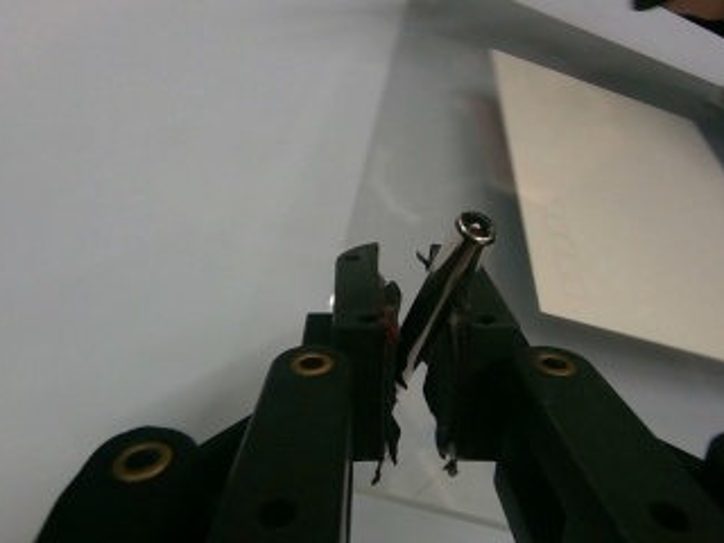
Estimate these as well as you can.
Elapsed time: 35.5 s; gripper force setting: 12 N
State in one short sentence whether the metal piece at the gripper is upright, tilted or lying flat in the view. It is tilted, with its round end leaning to the upper right.
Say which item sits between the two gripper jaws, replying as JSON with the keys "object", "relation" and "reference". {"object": "shiny metal pin", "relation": "between", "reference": "black gripper jaws"}
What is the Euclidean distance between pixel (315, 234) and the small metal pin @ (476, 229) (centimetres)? Roughly 12.8 cm
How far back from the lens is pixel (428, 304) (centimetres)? Roughly 8.5 cm
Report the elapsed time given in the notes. 35.5 s
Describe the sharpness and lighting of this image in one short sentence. The image is somewhat soft and grainy, with dim, muted lighting.
